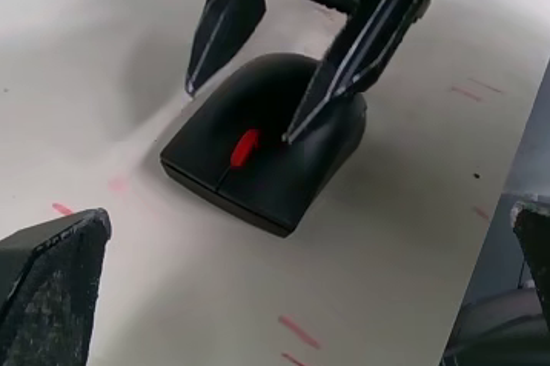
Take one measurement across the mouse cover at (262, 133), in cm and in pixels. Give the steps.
True span ≈ 6.1 cm
Edge pixels: (210, 94), (326, 182)
Span in the image = √((326 − 210)² + (182 − 94)²) = 146 px
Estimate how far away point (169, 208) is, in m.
0.22
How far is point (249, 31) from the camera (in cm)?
23.8
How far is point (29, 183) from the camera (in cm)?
20.9
